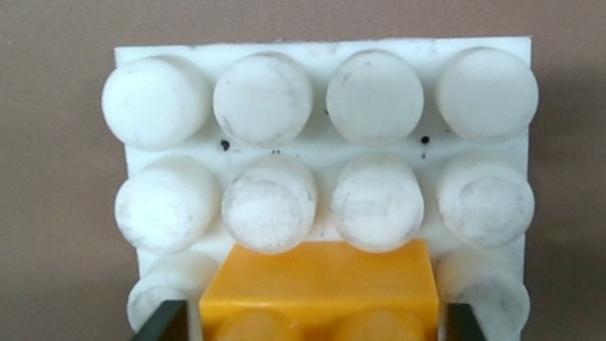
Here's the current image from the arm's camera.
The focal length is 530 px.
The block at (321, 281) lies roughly 2.8 cm from the fingertips.
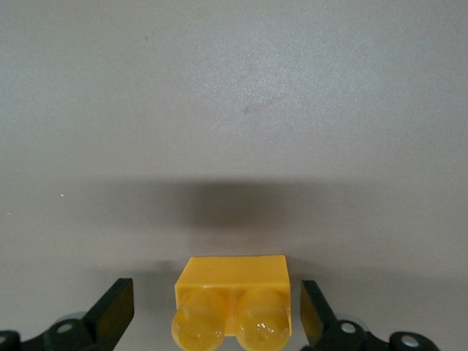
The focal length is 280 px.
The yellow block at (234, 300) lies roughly 1.9 cm from the fingertips.
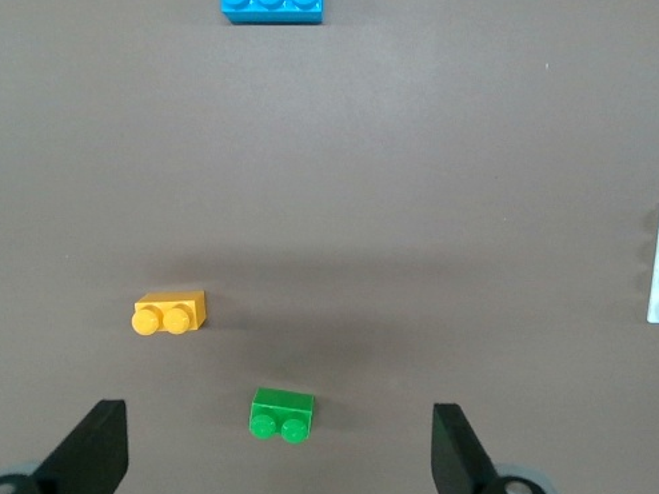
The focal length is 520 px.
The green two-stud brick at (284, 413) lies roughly 38.9 cm from the fingertips.
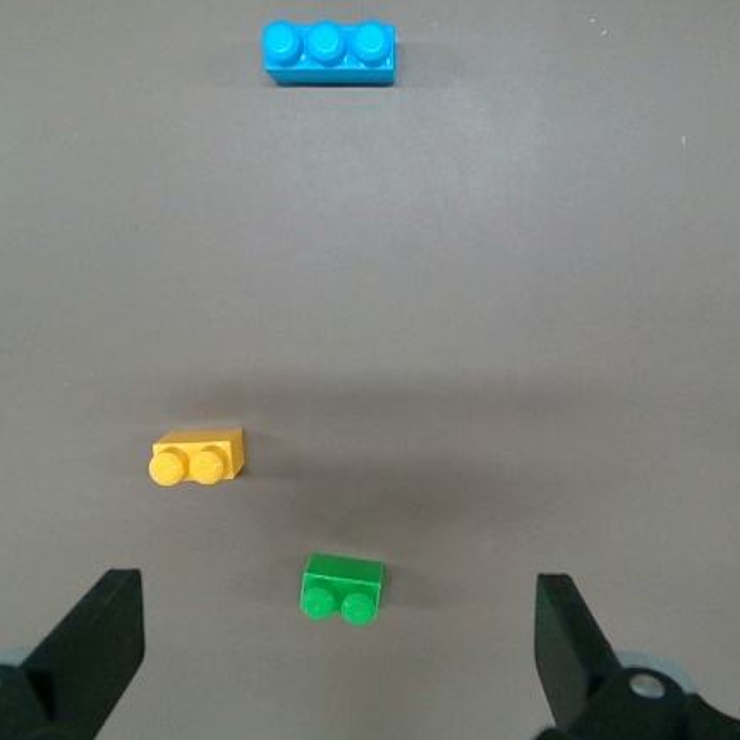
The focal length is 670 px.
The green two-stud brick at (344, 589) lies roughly 38.9 cm from the fingertips.
